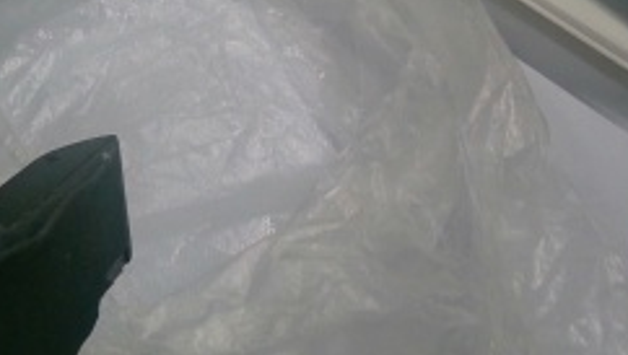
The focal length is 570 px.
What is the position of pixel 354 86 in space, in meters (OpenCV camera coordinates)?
(0.016, -0.037, 0.224)

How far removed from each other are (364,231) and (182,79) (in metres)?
0.102

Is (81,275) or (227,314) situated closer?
(81,275)

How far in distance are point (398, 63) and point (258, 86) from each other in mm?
57

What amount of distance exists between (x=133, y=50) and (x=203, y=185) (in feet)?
0.247

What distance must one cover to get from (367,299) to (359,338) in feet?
0.039

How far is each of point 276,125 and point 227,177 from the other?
0.093 ft

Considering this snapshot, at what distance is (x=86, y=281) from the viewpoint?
0.080 m

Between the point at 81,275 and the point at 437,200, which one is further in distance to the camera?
the point at 437,200

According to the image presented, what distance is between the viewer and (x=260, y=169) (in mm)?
209

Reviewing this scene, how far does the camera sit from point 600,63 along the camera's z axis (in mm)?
232

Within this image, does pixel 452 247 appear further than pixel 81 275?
Yes

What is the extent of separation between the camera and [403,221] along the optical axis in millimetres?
188

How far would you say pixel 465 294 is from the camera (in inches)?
7.13

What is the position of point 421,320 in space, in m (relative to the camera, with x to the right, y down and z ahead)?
(0.034, 0.044, 0.179)

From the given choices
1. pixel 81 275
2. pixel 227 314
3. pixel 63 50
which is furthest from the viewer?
pixel 63 50

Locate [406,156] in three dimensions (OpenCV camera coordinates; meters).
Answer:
(0.033, -0.008, 0.199)

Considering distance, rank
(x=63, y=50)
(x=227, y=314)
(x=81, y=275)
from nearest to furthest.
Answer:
(x=81, y=275), (x=227, y=314), (x=63, y=50)

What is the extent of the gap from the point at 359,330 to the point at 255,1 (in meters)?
0.152

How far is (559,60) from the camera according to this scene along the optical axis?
23.3cm

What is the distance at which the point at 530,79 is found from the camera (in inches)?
9.04

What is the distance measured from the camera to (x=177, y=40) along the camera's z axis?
24.1 centimetres

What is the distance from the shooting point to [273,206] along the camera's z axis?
0.200 metres
